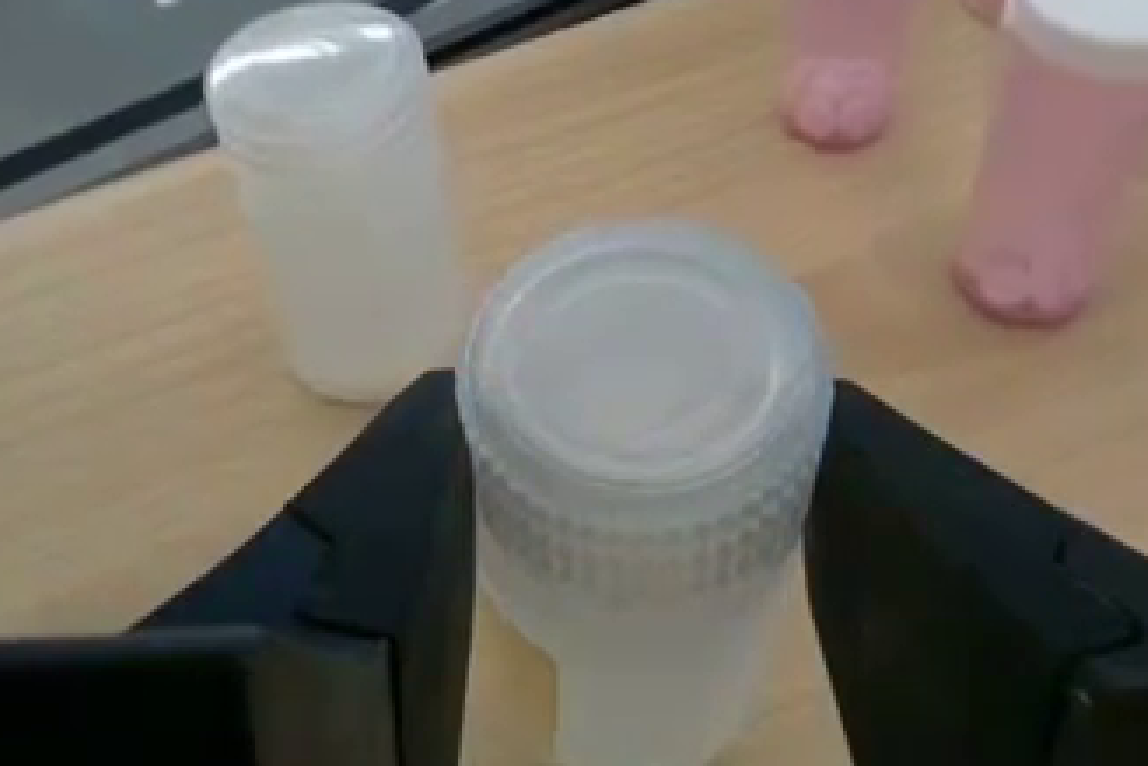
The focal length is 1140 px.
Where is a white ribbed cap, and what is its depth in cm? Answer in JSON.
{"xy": [642, 491], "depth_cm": 8.5}
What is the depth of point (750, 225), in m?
0.22
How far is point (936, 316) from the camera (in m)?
0.20
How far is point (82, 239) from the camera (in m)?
0.22
